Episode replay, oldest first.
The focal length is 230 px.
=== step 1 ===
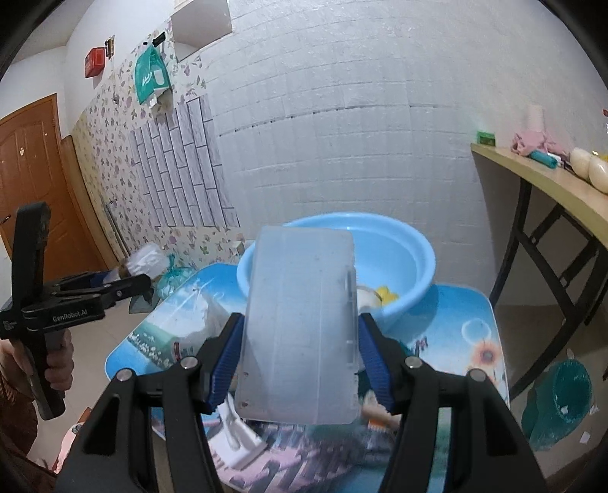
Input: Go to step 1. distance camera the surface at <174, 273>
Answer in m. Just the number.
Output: 1.185
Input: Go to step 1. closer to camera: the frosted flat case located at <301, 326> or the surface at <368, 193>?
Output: frosted flat case located at <301, 326>
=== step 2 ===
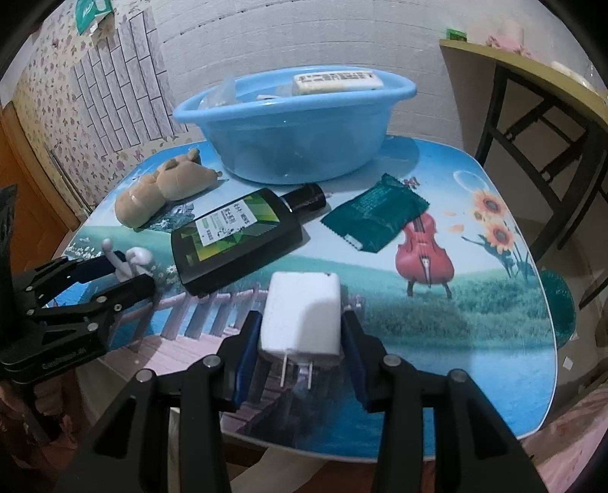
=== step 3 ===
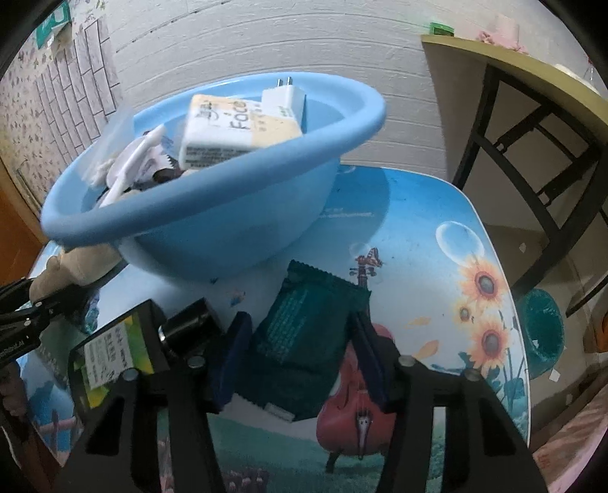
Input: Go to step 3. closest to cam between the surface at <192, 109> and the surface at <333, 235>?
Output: surface at <192, 109>
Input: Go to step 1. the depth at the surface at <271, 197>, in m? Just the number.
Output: 0.854
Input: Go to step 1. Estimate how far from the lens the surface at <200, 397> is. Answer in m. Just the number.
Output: 0.060
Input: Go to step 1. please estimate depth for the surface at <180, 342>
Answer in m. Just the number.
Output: 0.264
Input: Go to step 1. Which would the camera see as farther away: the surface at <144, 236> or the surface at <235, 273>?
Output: surface at <144, 236>
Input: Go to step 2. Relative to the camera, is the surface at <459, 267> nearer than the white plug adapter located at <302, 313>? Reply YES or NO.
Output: NO
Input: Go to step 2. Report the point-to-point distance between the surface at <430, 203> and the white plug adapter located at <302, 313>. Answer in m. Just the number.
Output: 0.161
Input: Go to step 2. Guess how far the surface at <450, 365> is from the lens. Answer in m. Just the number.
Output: 0.103
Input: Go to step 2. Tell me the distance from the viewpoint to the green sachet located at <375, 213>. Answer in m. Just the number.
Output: 0.174
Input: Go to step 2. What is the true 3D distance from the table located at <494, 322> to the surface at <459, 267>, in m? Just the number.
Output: 0.050
